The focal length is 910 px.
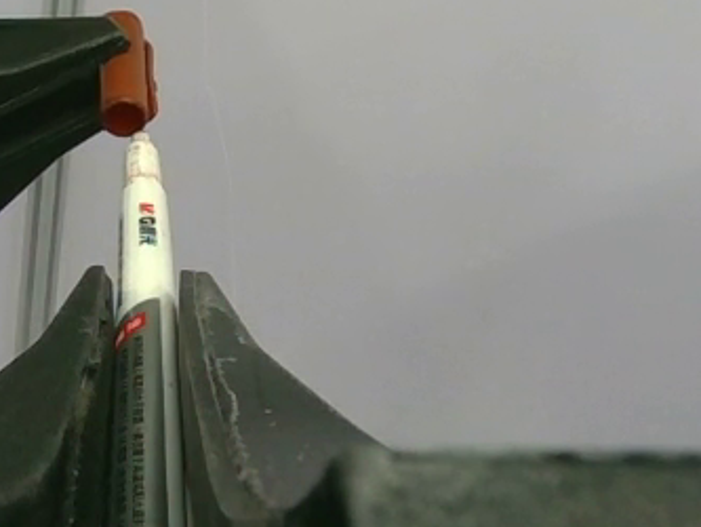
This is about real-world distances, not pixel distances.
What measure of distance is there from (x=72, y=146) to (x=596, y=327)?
0.61 metres

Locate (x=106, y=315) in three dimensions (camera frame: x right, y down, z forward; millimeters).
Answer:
(-33, 7, 120)

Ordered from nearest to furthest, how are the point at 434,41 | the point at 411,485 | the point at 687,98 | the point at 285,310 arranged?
the point at 411,485, the point at 687,98, the point at 434,41, the point at 285,310

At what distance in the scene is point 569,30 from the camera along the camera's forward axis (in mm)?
747

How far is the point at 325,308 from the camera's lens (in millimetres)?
848

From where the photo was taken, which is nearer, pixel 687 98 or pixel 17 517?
pixel 17 517

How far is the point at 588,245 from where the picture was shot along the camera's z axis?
0.76 m

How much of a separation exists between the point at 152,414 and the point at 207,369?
19 mm

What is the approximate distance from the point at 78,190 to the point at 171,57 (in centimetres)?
17.4

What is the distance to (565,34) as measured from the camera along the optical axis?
74.8cm

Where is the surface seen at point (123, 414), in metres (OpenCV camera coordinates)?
(-0.029, 0.019, 0.116)

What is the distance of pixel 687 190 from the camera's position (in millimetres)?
735

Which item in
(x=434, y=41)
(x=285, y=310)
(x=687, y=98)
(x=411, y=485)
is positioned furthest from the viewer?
(x=285, y=310)

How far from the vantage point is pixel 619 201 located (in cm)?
75.1

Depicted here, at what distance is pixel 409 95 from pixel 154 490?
0.71 meters

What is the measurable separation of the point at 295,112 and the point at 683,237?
326 millimetres

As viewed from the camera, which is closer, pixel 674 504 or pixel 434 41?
pixel 674 504

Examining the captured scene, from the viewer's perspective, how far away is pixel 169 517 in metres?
0.10

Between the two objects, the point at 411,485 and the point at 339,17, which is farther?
the point at 339,17

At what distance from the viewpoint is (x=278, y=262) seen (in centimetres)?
85.8

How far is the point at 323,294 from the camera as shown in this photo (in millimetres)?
848

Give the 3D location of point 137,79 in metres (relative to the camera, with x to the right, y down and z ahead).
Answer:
(-0.050, -0.044, 0.209)

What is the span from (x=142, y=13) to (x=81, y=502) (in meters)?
0.86
